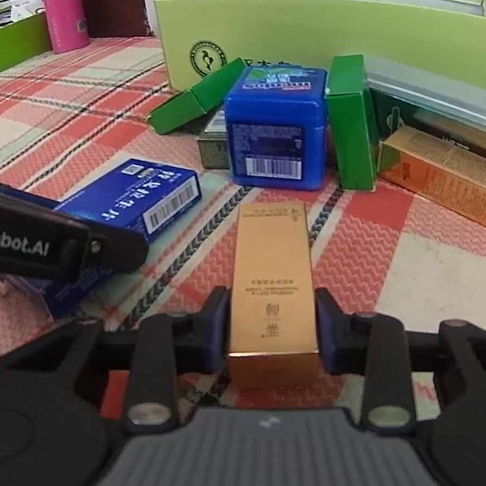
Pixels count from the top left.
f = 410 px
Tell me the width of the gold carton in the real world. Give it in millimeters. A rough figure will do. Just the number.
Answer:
27
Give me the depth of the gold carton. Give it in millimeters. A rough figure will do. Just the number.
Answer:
133
